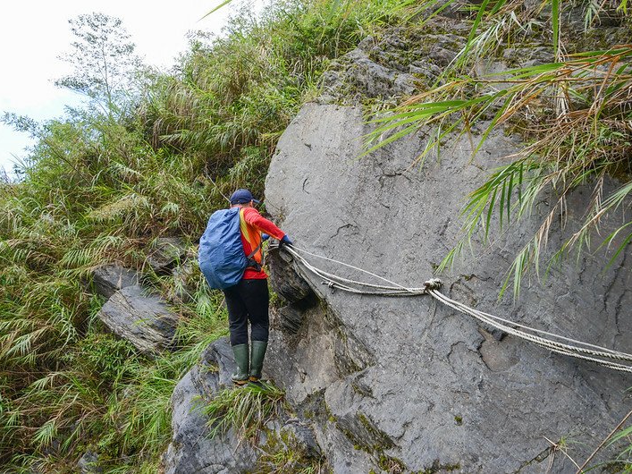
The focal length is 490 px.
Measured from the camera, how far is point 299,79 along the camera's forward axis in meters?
5.92

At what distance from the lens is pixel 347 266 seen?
3.42m

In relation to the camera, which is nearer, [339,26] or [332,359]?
[332,359]

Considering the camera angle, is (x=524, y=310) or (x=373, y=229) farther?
(x=373, y=229)

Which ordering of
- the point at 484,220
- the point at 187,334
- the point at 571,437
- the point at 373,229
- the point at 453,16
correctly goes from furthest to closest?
1. the point at 187,334
2. the point at 453,16
3. the point at 373,229
4. the point at 484,220
5. the point at 571,437

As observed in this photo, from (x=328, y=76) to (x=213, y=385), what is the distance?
2.82 m

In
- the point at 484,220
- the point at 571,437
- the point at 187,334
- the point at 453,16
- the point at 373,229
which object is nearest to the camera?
the point at 571,437

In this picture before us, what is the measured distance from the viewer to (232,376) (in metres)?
3.79

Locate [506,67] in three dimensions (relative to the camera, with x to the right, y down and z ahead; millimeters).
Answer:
(1306, -1161, 3309)

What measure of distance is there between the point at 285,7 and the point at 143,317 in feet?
14.9

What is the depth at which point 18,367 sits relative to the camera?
217 inches

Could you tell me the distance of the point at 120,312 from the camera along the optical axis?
17.8 ft

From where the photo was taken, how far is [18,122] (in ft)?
25.9

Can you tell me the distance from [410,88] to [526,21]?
89 centimetres

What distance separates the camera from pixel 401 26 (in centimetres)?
415

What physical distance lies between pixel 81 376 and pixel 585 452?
487cm

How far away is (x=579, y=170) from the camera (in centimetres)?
253

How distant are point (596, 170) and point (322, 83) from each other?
8.26 feet

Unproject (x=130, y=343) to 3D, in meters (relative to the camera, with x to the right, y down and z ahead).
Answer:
(-1.99, 1.15, 5.27)

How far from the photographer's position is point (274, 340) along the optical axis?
397 centimetres

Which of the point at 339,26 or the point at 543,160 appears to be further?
the point at 339,26

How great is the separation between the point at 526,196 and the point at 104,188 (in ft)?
18.6

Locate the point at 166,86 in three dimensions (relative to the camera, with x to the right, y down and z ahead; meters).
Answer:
(-2.20, -2.23, 7.24)
